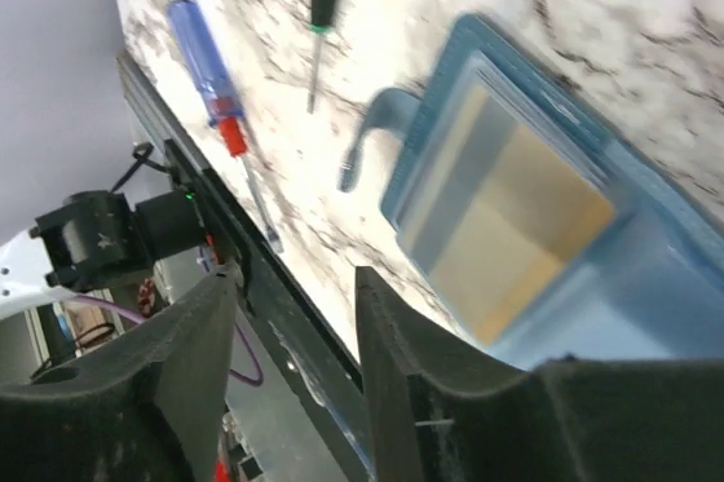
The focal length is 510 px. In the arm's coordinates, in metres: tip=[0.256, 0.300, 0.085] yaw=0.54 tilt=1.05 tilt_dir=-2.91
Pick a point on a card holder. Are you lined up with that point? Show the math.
Card holder: pixel (640, 284)
Where the gripper would land if it went straight down: (454, 209)
Error right in the image ≈ 0.062 m
Error up in the image ≈ 0.013 m (measured parallel to the ground, though from here the point appears below the landing spot)
Image right, in the arm's axes = (cos(yaw), sin(yaw)) = (cos(0.54), sin(0.54)) = (0.858, 0.514)
Image up, in the arm's axes = (-sin(yaw), cos(yaw)) = (-0.514, 0.858)
Move = error right * image right + error up * image up = 0.062 * (0.858, 0.514) + 0.013 * (-0.514, 0.858) = (0.047, 0.043) m
New position = tip + move = (0.256, 0.300) + (0.047, 0.043) = (0.303, 0.343) m
Distance to move = sqrt(0.047^2 + 0.043^2) = 0.064 m
Lined up (within 0.02 m)? 0.064 >= 0.02, so no
